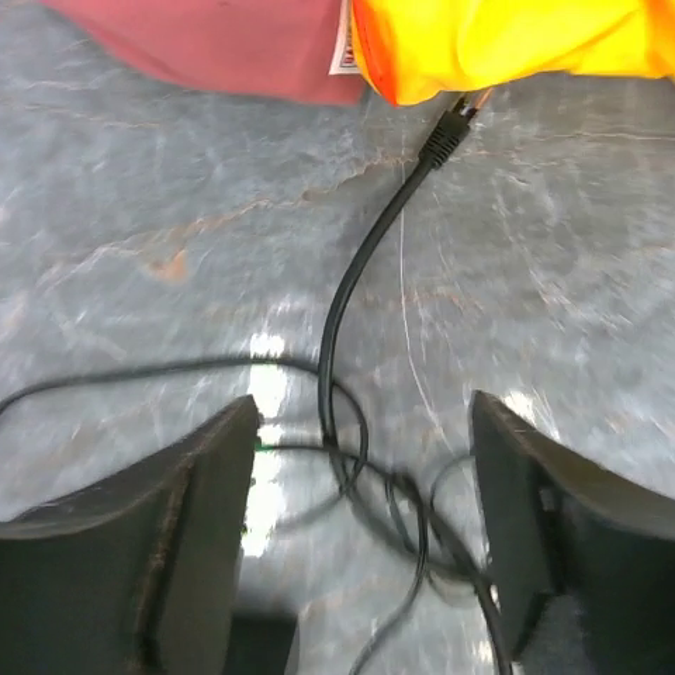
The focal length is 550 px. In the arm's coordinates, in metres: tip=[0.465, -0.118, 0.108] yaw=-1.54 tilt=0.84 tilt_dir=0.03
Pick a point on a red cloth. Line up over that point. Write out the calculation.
Red cloth: at (265, 48)
Spot straight below the gripper: (369, 372)
Offset right in the image ≈ -0.034 m
Offset up in the image ≈ 0.117 m
Image right, in the arm's axes = (cos(yaw), sin(yaw)) = (cos(-1.54), sin(-1.54)) = (0.031, -1.000)
Image up, in the arm's axes = (-sin(yaw), cos(yaw)) = (1.000, 0.031)
Move = offset right · image right + offset up · image up = -0.034 · (0.031, -1.000) + 0.117 · (1.000, 0.031) = (0.116, 0.038) m
Target = tip + move = (0.465, -0.118) + (0.116, 0.038) = (0.581, -0.080) m
Length of the move = √(0.116² + 0.038²) = 0.122 m
Already lined up (within 0.02 m)? 0.122 ≥ 0.02, so no
